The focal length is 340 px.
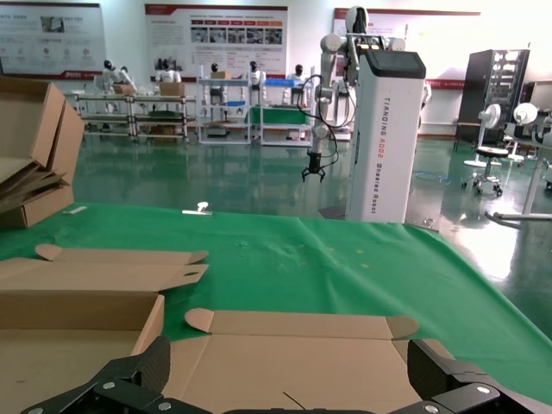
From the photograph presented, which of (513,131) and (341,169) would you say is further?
(341,169)

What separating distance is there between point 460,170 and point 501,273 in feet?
8.68

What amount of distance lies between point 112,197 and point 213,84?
3.05 m

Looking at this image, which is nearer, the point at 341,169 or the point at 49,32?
the point at 341,169

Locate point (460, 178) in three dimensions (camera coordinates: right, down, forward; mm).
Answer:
(2181, -365, 4014)

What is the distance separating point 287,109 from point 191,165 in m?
1.69

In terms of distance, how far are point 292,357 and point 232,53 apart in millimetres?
6001

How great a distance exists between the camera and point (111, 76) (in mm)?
5532

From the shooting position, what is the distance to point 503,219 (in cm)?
291.5

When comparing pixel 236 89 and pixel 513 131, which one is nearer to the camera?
pixel 513 131

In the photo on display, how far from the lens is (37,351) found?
39.0cm

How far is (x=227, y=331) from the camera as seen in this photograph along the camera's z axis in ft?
1.42

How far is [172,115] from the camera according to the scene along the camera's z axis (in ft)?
17.93

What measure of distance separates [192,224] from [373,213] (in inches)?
42.67

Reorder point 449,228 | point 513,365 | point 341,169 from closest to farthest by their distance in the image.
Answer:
point 513,365
point 449,228
point 341,169

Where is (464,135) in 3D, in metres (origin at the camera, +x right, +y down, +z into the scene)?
(2.983, -1.163, 5.355)

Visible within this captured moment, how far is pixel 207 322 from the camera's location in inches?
17.70

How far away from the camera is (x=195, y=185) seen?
345.3 cm

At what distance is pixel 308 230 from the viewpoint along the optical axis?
754 mm

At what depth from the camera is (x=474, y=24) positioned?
5.17 metres

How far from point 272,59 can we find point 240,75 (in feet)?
1.96

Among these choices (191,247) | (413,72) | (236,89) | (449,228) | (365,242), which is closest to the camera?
(191,247)

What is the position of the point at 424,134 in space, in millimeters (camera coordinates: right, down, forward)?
(2513, -1274, 5747)
